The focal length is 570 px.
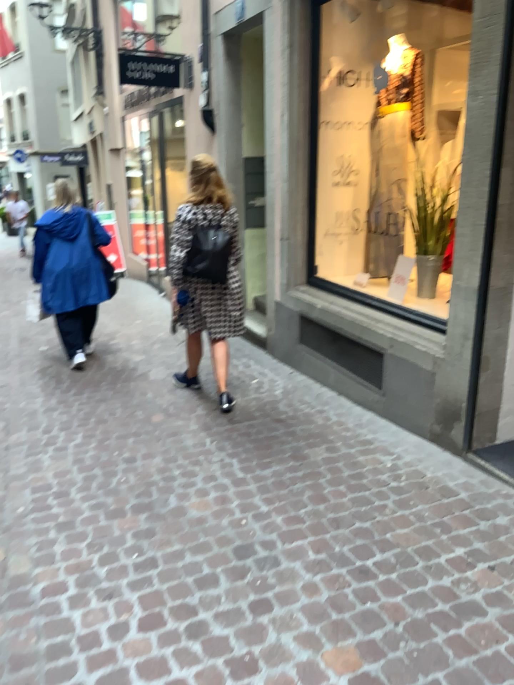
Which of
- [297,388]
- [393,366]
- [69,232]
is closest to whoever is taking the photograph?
[393,366]

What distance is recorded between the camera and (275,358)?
189 inches

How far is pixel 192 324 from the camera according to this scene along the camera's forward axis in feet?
12.4

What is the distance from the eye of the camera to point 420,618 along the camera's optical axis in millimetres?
1856

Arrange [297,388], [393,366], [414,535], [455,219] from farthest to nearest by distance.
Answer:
[297,388] → [393,366] → [455,219] → [414,535]

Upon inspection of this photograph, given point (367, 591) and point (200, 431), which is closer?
point (367, 591)

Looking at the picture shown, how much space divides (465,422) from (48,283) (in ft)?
11.4

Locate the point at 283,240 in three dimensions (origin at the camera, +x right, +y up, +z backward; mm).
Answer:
(213, 721, -4398)

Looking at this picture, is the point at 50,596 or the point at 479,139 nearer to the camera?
the point at 50,596

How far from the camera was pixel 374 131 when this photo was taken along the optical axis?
158 inches

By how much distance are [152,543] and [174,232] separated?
6.39 feet

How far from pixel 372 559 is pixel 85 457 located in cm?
170

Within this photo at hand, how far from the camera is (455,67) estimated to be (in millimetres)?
4793

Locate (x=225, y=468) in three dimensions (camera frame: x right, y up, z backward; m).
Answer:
(-0.16, -0.69, -2.96)

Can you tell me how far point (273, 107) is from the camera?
417 centimetres

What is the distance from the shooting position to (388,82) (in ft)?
12.6

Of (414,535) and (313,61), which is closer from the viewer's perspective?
(414,535)

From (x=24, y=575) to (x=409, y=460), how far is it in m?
1.84

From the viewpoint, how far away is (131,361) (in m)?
4.94

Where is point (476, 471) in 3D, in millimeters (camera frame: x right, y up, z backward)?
(1062, -655, -2766)

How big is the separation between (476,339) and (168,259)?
6.23 ft

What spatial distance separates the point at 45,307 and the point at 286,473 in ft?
9.35

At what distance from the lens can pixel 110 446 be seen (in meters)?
3.29
